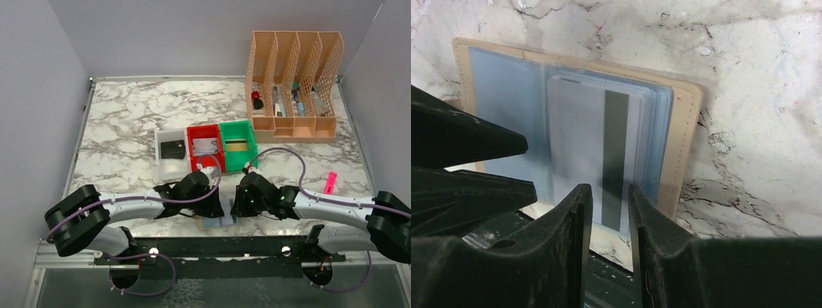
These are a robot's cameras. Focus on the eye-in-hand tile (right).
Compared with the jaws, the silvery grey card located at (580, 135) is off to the left.
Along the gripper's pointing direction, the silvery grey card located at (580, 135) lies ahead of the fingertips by 26 mm.
